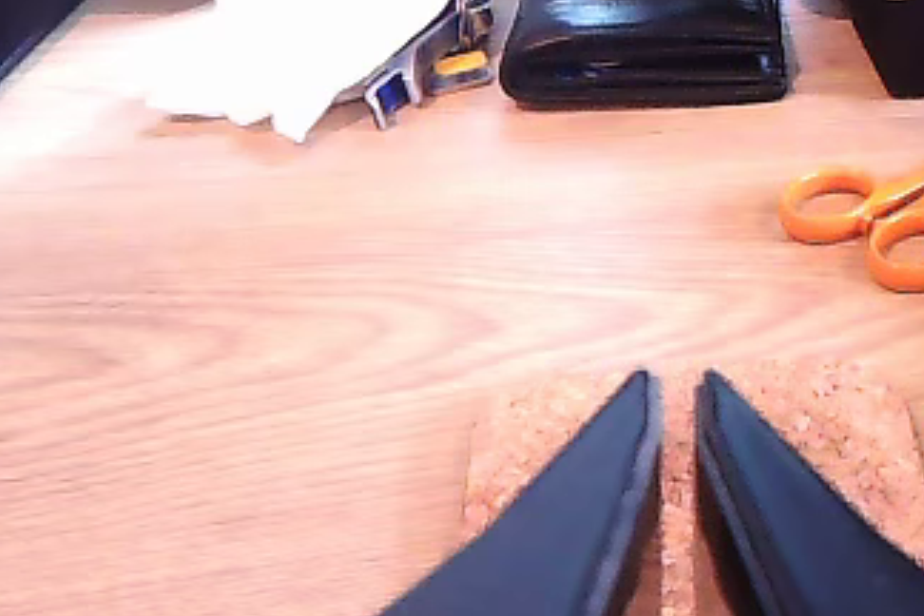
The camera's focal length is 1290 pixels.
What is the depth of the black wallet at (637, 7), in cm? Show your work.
Physical size ≈ 8.8 cm
Edge pixels: (521, 10), (781, 4)
Size in the image = √((781 - 521)² + (10 - 4)²) = 260 px
Depth = focal length × physical size / size in the image = 1290 × 8.8 / 260 = 43.7 cm
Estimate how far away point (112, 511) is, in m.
0.291
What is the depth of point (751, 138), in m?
0.405
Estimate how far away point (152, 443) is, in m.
0.308
